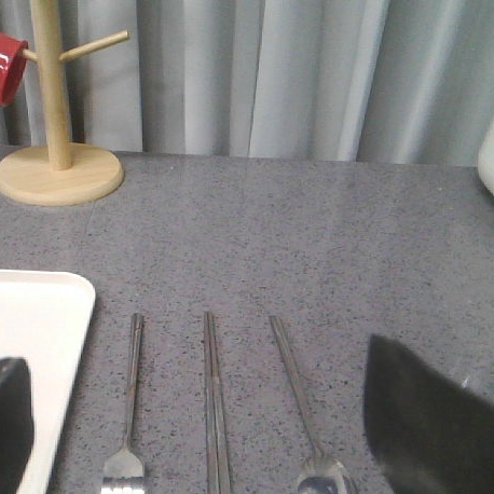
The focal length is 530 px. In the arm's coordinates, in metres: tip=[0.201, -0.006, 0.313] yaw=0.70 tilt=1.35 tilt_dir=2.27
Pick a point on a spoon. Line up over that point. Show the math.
Spoon: at (326, 488)
Going straight down, the gripper lands: below the picture
Gap right in the picture ≈ 0.076 m
Gap up in the picture ≈ 0.111 m
Picture right, in the arm's axes = (cos(yaw), sin(yaw)) = (cos(0.70), sin(0.70)) = (0.765, 0.644)
Picture up, in the arm's axes = (-sin(yaw), cos(yaw)) = (-0.644, 0.765)
Move = gap right × picture right + gap up × picture up = 0.076 × (0.765, 0.644) + 0.111 × (-0.644, 0.765) = (-0.013, 0.134) m
New position = tip + move = (0.201, -0.006) + (-0.013, 0.134) = (0.188, 0.128) m
Length of the move = √((-0.013)² + 0.134²) = 0.135 m
Lined up before moving (within 0.02 m)? 0.135 ≥ 0.02, so no
